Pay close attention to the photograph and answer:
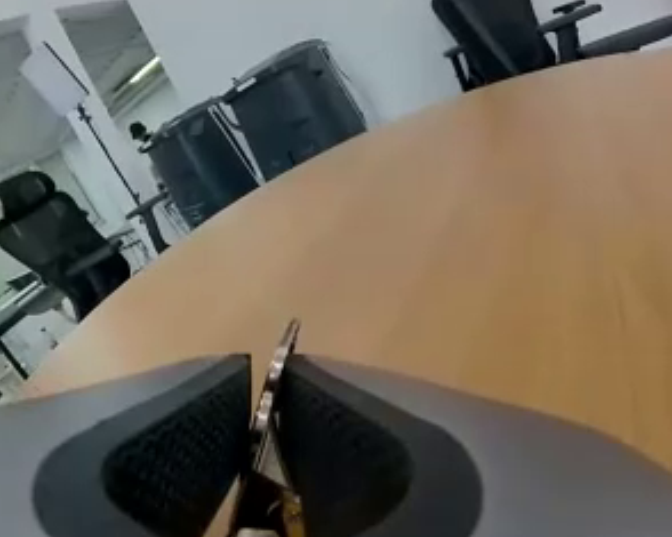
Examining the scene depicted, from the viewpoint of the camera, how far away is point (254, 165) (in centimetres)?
226.8

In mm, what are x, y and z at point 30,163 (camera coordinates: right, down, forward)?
(-4994, -1484, 4179)

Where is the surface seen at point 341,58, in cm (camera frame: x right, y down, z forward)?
(8.0, -137.3, 203.0)

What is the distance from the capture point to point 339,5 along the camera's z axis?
179.7 centimetres

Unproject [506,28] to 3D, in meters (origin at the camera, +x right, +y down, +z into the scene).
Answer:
(0.953, -1.178, 1.486)

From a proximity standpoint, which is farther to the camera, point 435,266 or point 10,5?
point 10,5

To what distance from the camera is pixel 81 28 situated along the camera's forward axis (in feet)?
7.680

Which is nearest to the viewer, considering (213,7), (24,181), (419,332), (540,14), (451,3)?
(419,332)

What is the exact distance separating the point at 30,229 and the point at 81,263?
484 millimetres

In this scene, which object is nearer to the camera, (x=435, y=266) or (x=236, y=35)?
(x=435, y=266)

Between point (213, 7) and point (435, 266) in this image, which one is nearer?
point (435, 266)

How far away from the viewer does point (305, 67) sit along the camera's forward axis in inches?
58.94

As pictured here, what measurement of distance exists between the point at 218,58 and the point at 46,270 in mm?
2057

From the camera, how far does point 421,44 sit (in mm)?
1844

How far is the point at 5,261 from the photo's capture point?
439.7 cm

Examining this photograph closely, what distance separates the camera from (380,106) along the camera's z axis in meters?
2.184

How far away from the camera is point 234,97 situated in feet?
5.283

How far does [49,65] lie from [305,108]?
1473mm

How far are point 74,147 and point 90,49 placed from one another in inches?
84.54

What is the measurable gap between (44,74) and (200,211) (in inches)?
51.64

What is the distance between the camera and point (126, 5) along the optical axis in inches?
85.67

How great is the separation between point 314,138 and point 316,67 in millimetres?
367

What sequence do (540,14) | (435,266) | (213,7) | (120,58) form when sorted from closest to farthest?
(435,266) < (540,14) < (213,7) < (120,58)
